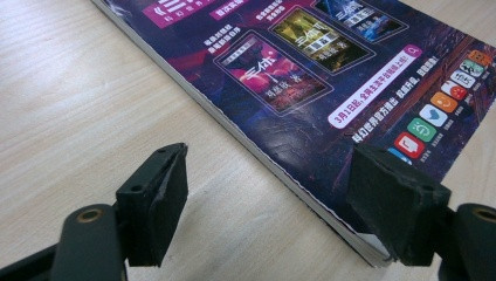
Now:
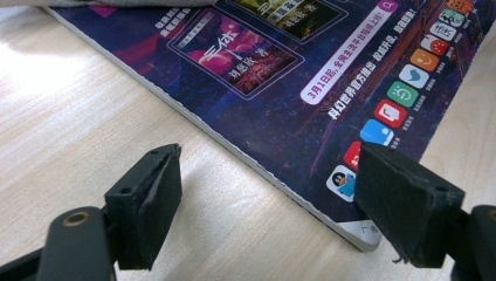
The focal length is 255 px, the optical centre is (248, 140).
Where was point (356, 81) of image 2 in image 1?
[379, 113]
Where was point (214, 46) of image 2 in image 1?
[254, 67]
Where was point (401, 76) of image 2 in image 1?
[421, 114]
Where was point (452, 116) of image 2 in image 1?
[468, 156]
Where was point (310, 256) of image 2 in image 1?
[326, 268]
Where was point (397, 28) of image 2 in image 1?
[419, 72]
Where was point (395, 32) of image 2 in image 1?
[418, 75]
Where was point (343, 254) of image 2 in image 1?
[357, 270]
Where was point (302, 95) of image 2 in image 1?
[329, 119]
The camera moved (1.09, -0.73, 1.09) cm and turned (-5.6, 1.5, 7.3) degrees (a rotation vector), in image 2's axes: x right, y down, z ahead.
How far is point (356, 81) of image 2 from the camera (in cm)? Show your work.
In image 1: (379, 113)
Lens distortion: small
With the camera's turn undone = (379, 113) rotated by (5.6, -1.5, -7.3) degrees = (367, 72)
Disparity in x = 367 - 356 = 11 px
Pixels from centre = 367 - 248 = 119 px
Depth = (focal length * move right - pixels from centre * move ahead) / disparity = (255 * 1.09 - 119 * 1.09) / 11 = (277.95 - 129.71) / 11 = 148.24 / 11 = 13.5 cm
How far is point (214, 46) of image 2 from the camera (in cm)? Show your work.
In image 1: (254, 67)
Lens distortion: small
With the camera's turn undone = (254, 67) rotated by (5.6, -1.5, -7.3) degrees = (236, 39)
Disparity in x = 236 - 214 = 22 px
Pixels from centre = 236 - 248 = -12 px
Depth = (focal length * move right - pixels from centre * move ahead) / disparity = (255 * 1.09 - (-12) * 1.09) / 22 = (277.95 - (-13.08)) / 22 = 291.03 / 22 = 13.2 cm
